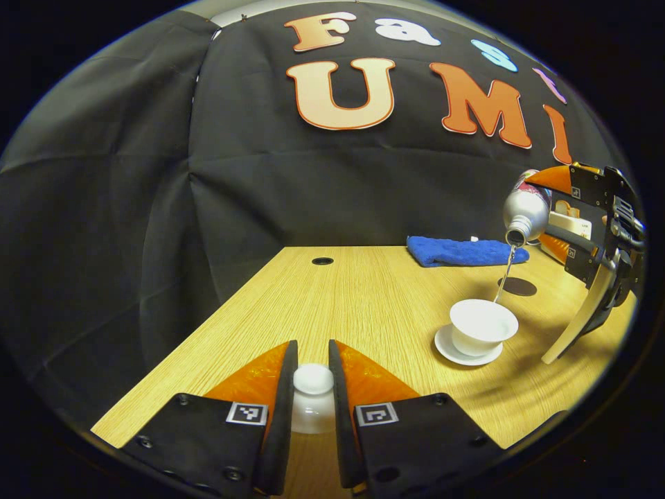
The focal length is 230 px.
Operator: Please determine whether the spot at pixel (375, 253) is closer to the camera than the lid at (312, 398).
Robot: No.
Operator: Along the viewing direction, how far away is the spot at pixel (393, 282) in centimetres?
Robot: Around 43.8cm.
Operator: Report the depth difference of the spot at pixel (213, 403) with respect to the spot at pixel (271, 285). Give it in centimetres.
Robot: Around -38.9cm.
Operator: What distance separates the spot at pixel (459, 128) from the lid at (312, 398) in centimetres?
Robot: Around 73.7cm.
